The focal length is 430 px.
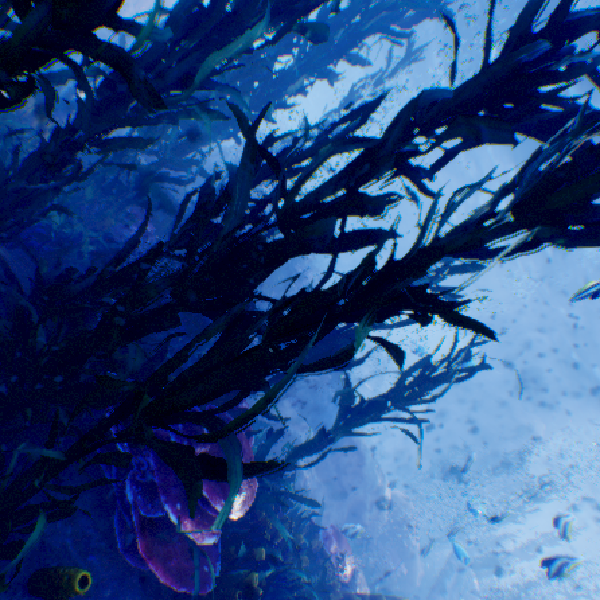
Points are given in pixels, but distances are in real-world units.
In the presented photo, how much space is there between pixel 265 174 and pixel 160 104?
4.54 feet

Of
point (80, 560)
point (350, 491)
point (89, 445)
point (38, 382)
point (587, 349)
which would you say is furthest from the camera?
point (587, 349)

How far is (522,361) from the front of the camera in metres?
30.0

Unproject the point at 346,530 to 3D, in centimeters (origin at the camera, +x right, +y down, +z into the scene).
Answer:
(93, 479, 866)

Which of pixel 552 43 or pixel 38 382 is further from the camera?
pixel 38 382

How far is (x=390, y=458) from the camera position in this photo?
28425 millimetres

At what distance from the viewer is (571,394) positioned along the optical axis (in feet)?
92.2

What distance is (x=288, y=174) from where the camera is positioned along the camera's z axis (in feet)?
10.9

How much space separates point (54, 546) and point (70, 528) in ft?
0.57

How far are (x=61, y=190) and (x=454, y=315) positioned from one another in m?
3.40

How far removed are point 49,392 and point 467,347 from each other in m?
4.17

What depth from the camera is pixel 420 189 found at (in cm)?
263

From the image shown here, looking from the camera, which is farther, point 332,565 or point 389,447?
point 389,447

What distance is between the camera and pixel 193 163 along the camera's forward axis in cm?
695

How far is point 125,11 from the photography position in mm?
15451

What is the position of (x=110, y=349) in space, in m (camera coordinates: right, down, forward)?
(-1.21, 0.32, 2.64)

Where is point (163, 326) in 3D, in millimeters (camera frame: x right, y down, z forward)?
(-944, 187, 2881)

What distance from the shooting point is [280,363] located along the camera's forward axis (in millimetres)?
2127

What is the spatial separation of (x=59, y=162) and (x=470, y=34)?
18.8m

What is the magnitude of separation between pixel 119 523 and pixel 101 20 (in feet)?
11.5

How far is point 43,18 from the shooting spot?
165 centimetres

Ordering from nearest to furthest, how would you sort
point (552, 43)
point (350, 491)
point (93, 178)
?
1. point (552, 43)
2. point (93, 178)
3. point (350, 491)

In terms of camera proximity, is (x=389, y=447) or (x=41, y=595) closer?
(x=41, y=595)
